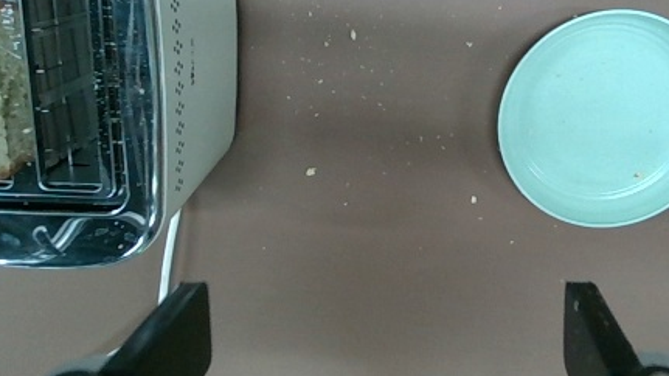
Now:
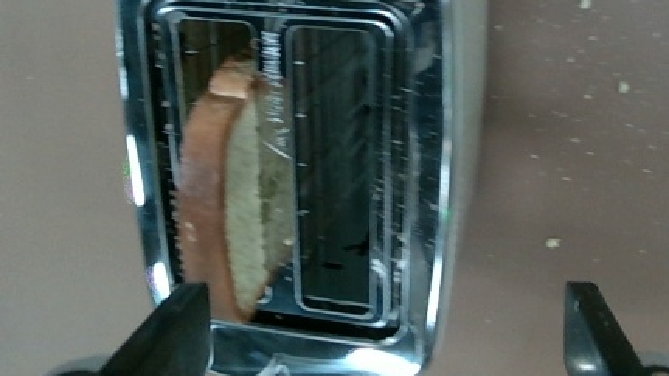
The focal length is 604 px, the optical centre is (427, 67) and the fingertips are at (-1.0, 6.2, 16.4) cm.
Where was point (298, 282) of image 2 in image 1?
[38, 166]
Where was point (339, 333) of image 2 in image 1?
[76, 208]
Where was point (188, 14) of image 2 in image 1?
out of view
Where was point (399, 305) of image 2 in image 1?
[123, 178]
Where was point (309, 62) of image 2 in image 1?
out of view
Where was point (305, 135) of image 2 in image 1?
[47, 48]
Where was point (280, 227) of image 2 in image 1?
[19, 119]
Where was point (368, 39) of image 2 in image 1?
out of view
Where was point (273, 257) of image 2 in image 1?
[15, 146]
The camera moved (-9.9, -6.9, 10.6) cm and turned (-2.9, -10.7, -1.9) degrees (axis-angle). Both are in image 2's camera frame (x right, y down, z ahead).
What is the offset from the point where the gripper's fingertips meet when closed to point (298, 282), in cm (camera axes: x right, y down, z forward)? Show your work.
In image 1: (38, 166)
Lens distortion: small
Corrected for the turn = (38, 166) rotated by (2.9, 10.7, 1.9) degrees = (182, 117)
Shift in y = 117 - 282 = -165 px
Pixels from centre = 117 - 67 = 50 px
Depth = (focal length * move down - pixels from centre * move ahead) / shift = (604 * (-6.9) - 50 * 10.6) / (-165) = (-4167.6 - 530) / (-165) = -4697.6 / (-165) = 28.5 cm
Right of the camera = (x - centre x) * depth / focal length = (298 - 427) * 28.5 / 604 = -6.1 cm
Down from the camera = (y - centre y) * depth / focal length = (282 - 67) * 28.5 / 604 = 10.1 cm
From the fingertips = (right, down, depth) - fingertips = (-6.1, 10.1, 28.5) - (-1.0, 6.2, 16.4) = (-5.1, 3.9, 12.1) cm
Between the fingers? no
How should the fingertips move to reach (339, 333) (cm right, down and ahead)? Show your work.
In image 1: (76, 208)
Lens distortion: small
Corrected for the turn = (76, 208) rotated by (2.9, 10.7, 1.9) degrees = (213, 157)
Shift in y = 157 - 333 = -176 px
Pixels from centre = 157 - 67 = 90 px
Depth = (focal length * move down - pixels from centre * move ahead) / shift = (604 * (-6.9) - 90 * 10.6) / (-176) = (-4167.6 - 954) / (-176) = -5121.6 / (-176) = 29.1 cm
Right of the camera = (x - centre x) * depth / focal length = (339 - 427) * 29.1 / 604 = -4.2 cm
Down from the camera = (y - centre y) * depth / focal length = (333 - 67) * 29.1 / 604 = 12.8 cm
From the fingertips = (right, down, depth) - fingertips = (-4.2, 12.8, 29.1) - (-1.0, 6.2, 16.4) = (-3.2, 6.6, 12.7) cm
Between the fingers? no
